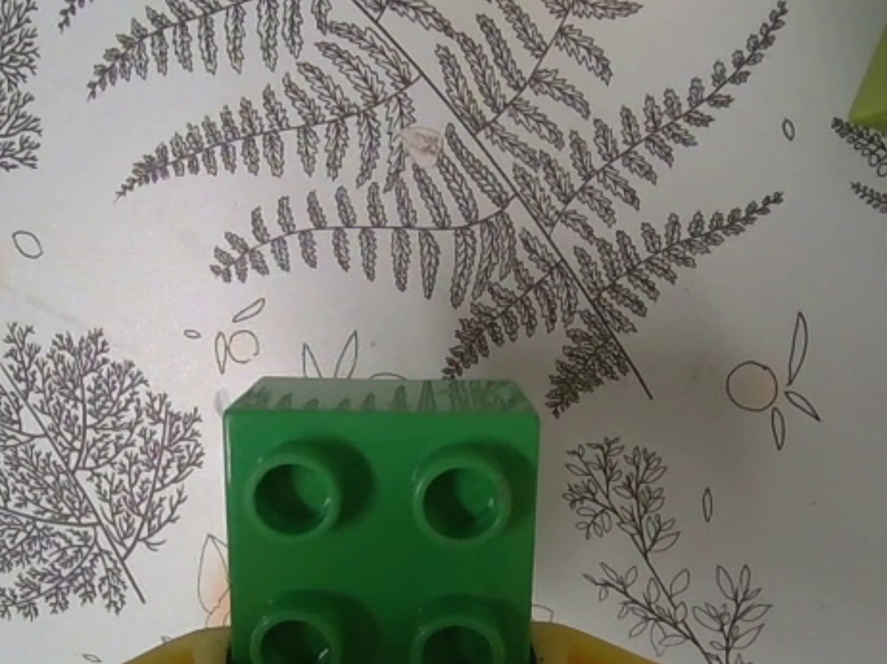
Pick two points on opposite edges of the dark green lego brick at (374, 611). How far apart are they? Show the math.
Actual span ≈ 3.2 cm
Edges: (231, 611), (530, 611)
Apparent span = 530 − 231 = 299 px
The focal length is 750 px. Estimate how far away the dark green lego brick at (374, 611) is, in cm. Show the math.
Distance from the camera = focal length × actual span / apparent span = 750 × 3.2 / 299 = 8.0 cm
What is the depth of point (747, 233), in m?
0.120
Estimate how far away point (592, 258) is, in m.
0.124
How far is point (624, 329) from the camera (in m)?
0.125
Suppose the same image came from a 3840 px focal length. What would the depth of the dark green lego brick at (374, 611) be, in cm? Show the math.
Distance from the camera = focal length × actual span / apparent span = 3840 × 3.2 / 299 = 41.1 cm
